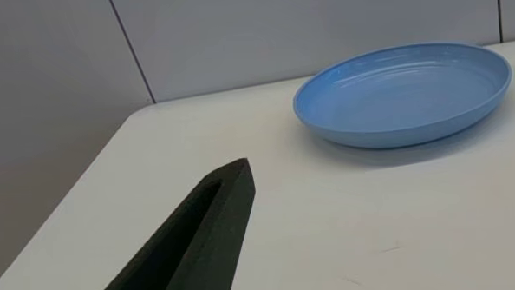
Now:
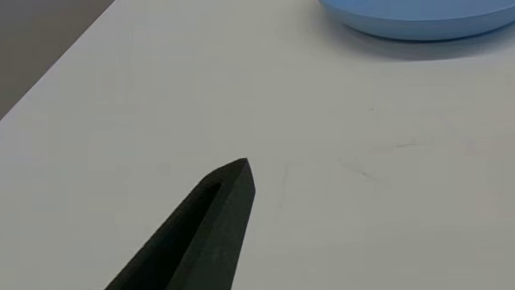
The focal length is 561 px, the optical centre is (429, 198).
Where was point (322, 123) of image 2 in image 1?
[310, 236]
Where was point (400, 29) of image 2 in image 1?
[376, 140]
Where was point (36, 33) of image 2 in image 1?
[39, 172]
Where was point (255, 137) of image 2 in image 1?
[248, 256]
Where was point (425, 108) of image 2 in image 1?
[405, 211]
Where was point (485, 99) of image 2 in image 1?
[459, 196]
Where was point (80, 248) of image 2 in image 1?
out of view
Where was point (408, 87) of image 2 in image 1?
[388, 192]
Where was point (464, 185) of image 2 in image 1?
[446, 283]
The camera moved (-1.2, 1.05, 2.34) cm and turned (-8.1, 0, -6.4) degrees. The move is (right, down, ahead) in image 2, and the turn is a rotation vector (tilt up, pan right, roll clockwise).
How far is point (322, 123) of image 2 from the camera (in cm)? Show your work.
In image 1: (310, 236)
Lens distortion: small
With the camera's turn undone = (310, 236) rotated by (8.1, 0, 6.4) degrees = (311, 143)
Shift in y = 143 − 123 = 20 px
Pixels from centre = 143 − 198 = -55 px
Depth = (focal length × move down − pixels from centre × move ahead) / shift = (561 × 1.05 − (-55) × 2.34) / 20 = (589.05 − (-128.7)) / 20 = 717.75 / 20 = 35.9 cm
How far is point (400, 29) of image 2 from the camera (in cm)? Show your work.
In image 1: (376, 140)
Lens distortion: small
With the camera's turn undone = (376, 140) rotated by (8.1, 0, 6.4) degrees = (386, 52)
Shift in y = 52 − 29 = 23 px
Pixels from centre = 52 − 198 = -146 px
Depth = (focal length × move down − pixels from centre × move ahead) / shift = (561 × 1.05 − (-146) × 2.34) / 23 = (589.05 − (-341.64)) / 23 = 930.69 / 23 = 40.5 cm
